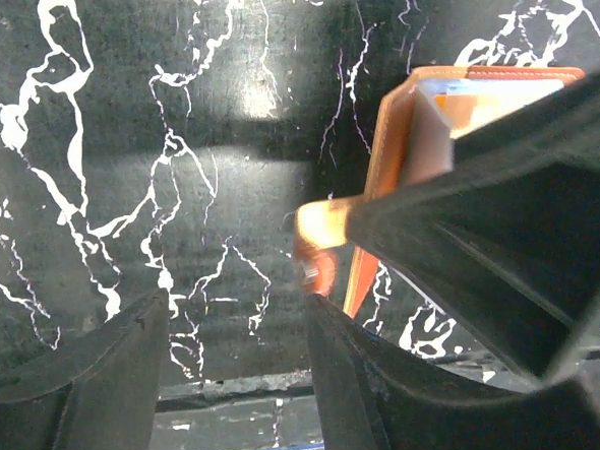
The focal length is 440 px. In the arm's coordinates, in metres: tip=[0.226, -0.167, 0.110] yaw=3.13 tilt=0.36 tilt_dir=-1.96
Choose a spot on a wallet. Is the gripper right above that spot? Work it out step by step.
Wallet: at (451, 99)
Spot straight below the gripper: (211, 189)
Offset right in the image ~ 0.111 m
Offset up in the image ~ 0.046 m
Image right, in the arm's axes = (cos(yaw), sin(yaw)) = (cos(3.13), sin(3.13)) = (-1.000, 0.012)
Image up, in the arm's axes = (-sin(yaw), cos(yaw)) = (-0.012, -1.000)
Move = offset right * image right + offset up * image up = 0.111 * (-1.000, 0.012) + 0.046 * (-0.012, -1.000) = (-0.112, -0.045) m
Target = tip + move = (0.226, -0.167) + (-0.112, -0.045) = (0.114, -0.212) m
Length of the move = sqrt((-0.112)**2 + (-0.045)**2) = 0.121 m
Lined up (within 0.02 m)? 0.121 >= 0.02, so no
